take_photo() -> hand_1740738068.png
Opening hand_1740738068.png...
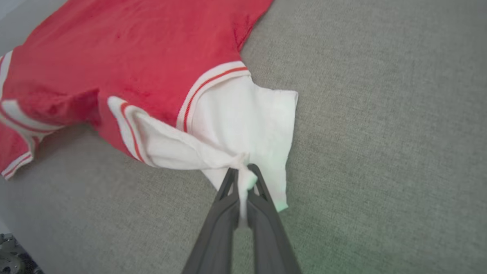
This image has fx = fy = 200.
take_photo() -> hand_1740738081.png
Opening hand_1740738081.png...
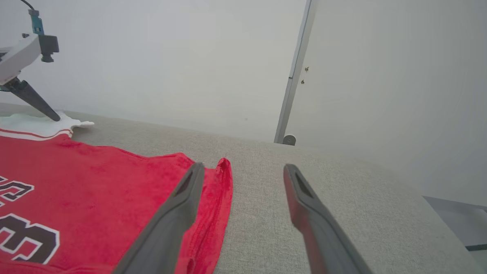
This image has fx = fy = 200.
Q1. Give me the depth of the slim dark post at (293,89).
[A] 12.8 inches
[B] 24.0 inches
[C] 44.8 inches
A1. B

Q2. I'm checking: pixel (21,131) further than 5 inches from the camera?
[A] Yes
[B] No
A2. A

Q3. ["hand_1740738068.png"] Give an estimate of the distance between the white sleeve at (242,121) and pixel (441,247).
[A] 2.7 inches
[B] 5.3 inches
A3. B

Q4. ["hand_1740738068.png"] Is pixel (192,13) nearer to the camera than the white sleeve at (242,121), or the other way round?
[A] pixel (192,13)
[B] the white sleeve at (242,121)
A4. B

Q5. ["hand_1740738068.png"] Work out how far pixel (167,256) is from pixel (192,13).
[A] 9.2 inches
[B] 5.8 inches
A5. A

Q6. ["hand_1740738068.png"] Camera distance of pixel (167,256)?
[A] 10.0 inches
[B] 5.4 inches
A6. B

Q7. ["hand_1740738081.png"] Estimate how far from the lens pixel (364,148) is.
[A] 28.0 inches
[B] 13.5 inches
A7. A

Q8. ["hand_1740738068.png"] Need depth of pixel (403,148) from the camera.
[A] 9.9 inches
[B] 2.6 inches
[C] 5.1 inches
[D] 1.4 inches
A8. C

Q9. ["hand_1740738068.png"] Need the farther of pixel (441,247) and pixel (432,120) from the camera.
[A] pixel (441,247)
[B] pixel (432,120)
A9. B

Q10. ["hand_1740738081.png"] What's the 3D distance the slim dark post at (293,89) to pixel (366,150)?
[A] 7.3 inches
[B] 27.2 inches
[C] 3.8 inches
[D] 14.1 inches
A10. D

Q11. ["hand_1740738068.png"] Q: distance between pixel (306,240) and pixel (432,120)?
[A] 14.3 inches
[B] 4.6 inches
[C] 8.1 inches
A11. B

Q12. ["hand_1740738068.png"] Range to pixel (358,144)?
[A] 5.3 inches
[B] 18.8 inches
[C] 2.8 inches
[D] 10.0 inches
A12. A

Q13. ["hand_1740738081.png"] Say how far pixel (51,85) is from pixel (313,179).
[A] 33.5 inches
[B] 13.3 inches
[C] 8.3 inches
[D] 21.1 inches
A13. A

